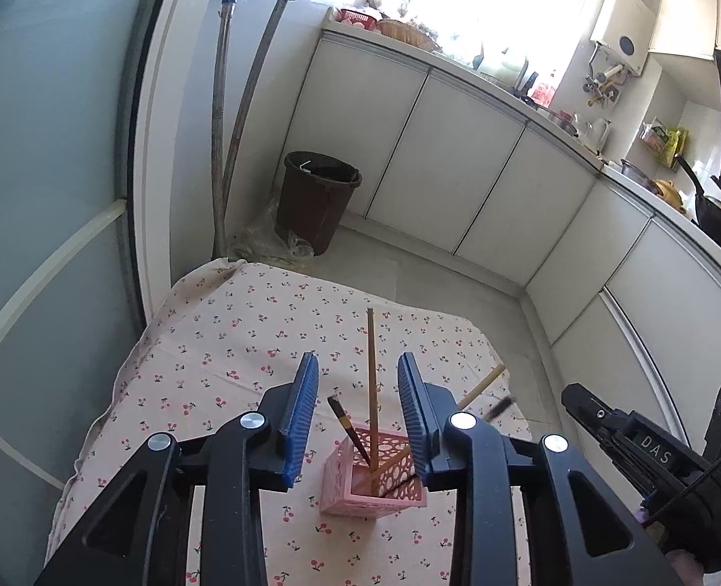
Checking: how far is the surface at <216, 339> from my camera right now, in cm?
39.4cm
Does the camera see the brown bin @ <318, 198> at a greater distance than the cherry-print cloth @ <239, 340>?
Yes
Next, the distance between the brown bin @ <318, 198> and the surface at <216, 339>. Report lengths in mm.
615mm
